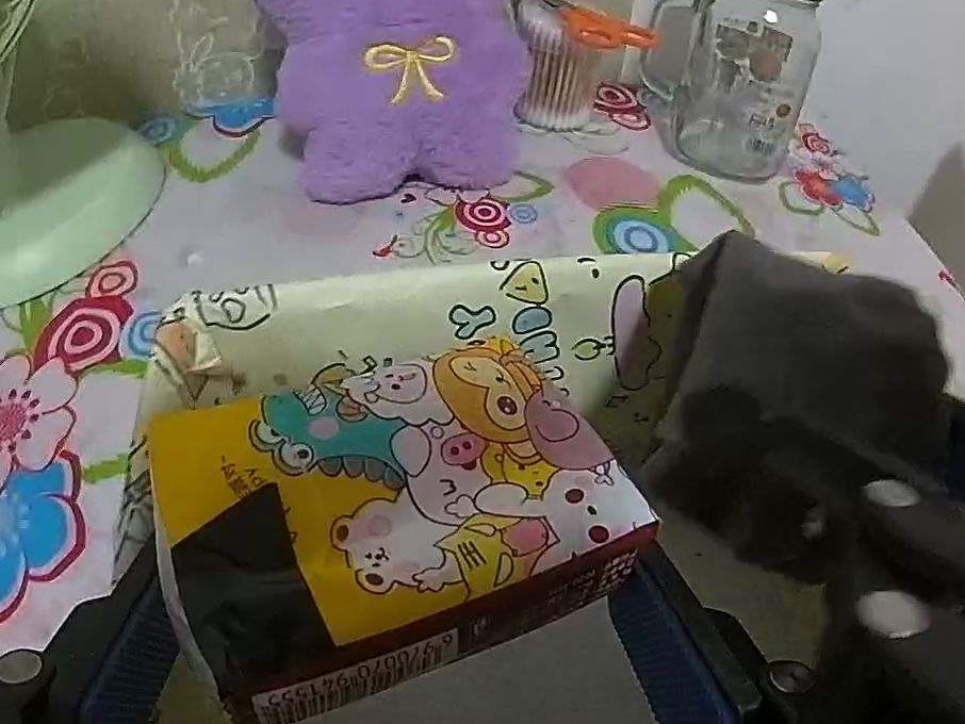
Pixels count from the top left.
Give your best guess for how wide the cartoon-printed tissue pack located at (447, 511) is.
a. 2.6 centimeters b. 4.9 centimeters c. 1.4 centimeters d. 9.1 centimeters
b. 4.9 centimeters
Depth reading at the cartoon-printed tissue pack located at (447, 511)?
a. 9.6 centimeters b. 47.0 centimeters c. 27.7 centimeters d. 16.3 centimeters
a. 9.6 centimeters
